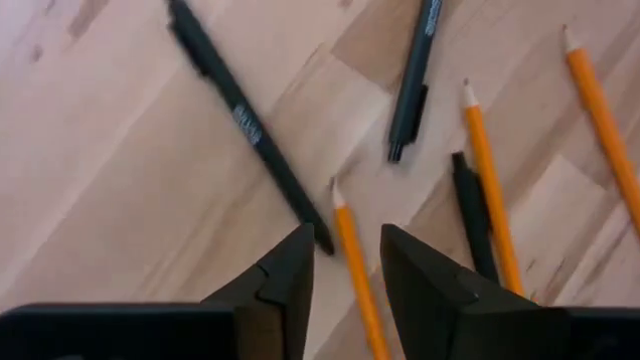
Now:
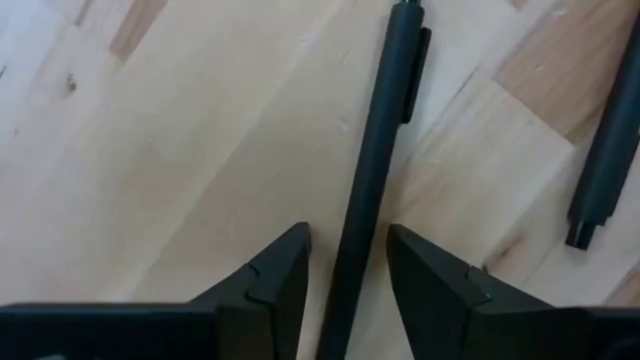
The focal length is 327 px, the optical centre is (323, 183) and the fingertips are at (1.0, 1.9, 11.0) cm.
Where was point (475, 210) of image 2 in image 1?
[326, 139]
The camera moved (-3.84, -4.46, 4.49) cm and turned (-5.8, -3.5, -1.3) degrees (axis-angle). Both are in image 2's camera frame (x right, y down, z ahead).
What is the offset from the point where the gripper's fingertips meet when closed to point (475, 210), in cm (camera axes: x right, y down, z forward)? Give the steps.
Same point in image 1: (326, 139)
Lens distortion: small
Corrected for the turn = (326, 139) rotated by (5.8, 3.5, 1.3) degrees = (348, 105)
Disparity in x = 348 - 475 = -127 px
Pixels from centre = 348 - 323 = 25 px
Depth = (focal length · move right - pixels from centre · move ahead) / disparity = (327 · (-3.84) - 25 · 4.49) / (-127) = (-1255.68 - 112.25) / (-127) = -1367.93 / (-127) = 10.8 cm
Right of the camera = (x - centre x) · depth / focal length = (475 - 323) · 10.8 / 327 = 5.0 cm
Down from the camera = (y - centre y) · depth / focal length = (210 - 183) · 10.8 / 327 = 0.9 cm
Offset = (right, down, depth) - fingertips = (5.0, 0.9, 10.8) - (1.0, 1.9, 11.0) = (4.0, -1.0, -0.2) cm
Would the fingertips close on that exact spot? maybe
